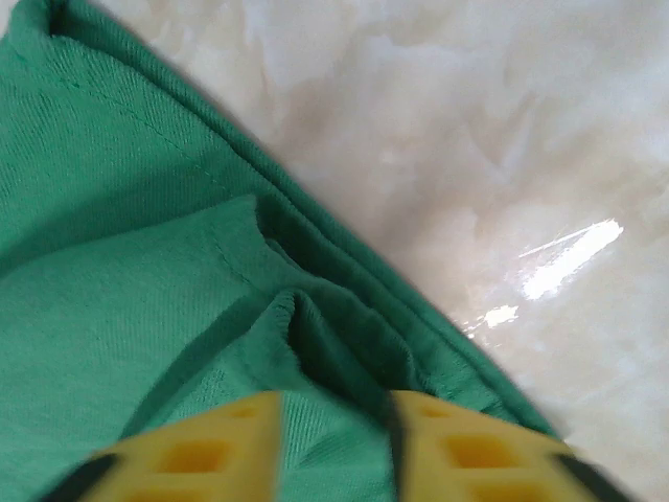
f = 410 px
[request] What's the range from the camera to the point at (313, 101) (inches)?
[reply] Roughly 4.5 in
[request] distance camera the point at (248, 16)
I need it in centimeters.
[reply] Roughly 11.0 cm
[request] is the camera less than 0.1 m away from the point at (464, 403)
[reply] No
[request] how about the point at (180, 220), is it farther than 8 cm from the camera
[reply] Yes
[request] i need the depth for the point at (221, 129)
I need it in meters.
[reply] Roughly 0.119 m
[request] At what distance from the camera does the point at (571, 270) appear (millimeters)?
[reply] Roughly 116 mm
